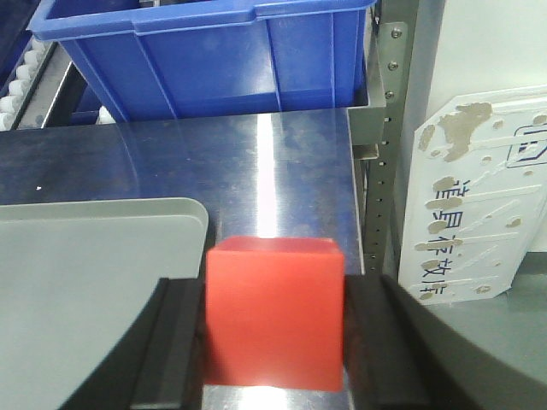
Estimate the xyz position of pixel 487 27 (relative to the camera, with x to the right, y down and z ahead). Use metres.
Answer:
(0.327, -0.246, 0.650)

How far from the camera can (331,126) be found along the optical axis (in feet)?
1.571

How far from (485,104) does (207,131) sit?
0.502 meters

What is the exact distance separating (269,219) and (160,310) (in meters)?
0.302

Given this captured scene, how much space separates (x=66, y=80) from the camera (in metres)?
0.633

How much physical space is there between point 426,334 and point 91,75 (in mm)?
485

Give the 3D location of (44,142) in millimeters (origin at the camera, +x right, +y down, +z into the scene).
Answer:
(-285, -59, 534)

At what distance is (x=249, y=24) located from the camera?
1.335ft

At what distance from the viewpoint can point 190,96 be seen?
0.506 metres

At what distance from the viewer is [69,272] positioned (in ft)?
1.282

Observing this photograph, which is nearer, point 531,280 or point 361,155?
point 361,155

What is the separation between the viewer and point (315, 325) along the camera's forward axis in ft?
0.338

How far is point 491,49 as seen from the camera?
67.5 centimetres

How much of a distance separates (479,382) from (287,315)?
46mm

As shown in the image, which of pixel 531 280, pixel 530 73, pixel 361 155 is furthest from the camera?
pixel 531 280

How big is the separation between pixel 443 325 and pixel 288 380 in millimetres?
40

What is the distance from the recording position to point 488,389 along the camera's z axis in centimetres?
6.6

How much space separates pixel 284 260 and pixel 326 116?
1.342 feet

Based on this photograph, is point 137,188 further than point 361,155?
No

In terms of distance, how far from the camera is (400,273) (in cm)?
107.2

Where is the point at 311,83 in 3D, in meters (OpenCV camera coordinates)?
(0.045, -0.122, 0.487)

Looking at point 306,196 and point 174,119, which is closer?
point 306,196

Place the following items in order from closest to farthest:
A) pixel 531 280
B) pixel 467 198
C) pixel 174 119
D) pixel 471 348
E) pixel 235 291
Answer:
pixel 471 348
pixel 235 291
pixel 174 119
pixel 467 198
pixel 531 280
